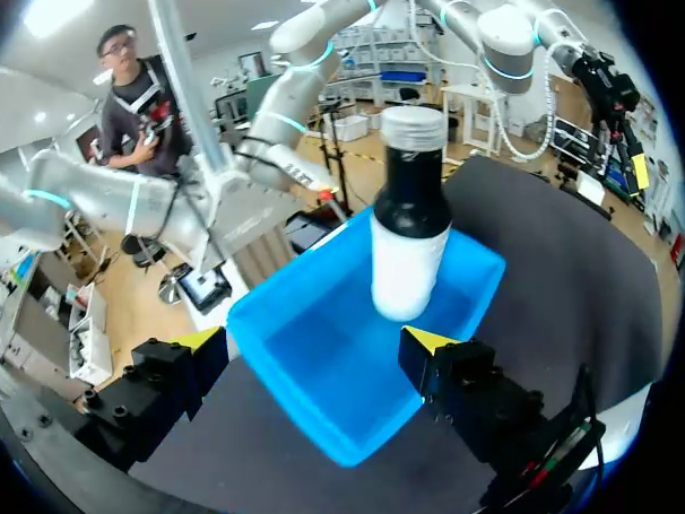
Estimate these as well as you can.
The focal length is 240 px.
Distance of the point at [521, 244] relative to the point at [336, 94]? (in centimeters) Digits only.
531.2
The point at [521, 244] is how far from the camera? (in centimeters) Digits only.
29.9
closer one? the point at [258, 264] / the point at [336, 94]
point at [258, 264]
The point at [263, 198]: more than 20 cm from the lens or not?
Yes.
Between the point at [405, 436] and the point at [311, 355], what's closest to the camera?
point at [405, 436]
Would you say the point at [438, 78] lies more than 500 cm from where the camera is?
No.
